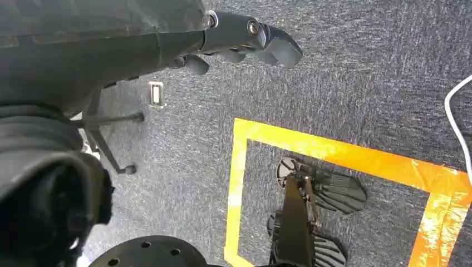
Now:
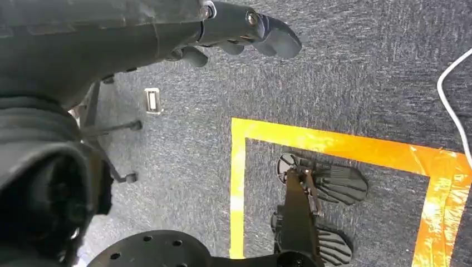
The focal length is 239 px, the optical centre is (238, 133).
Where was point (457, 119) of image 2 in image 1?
[462, 138]
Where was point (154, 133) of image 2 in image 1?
[156, 126]
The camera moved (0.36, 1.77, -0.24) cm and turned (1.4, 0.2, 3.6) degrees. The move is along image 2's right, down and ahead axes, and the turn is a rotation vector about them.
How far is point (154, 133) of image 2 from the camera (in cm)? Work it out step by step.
Same point in image 1: (156, 126)
Lens distortion: small
Without the rotation = (156, 126) rotated by (-1.4, -0.2, -3.6) degrees = (155, 137)
Disparity in y = 137 − 133 = 4 px, too small to triangulate
Estimated depth ≈ 84.4 cm
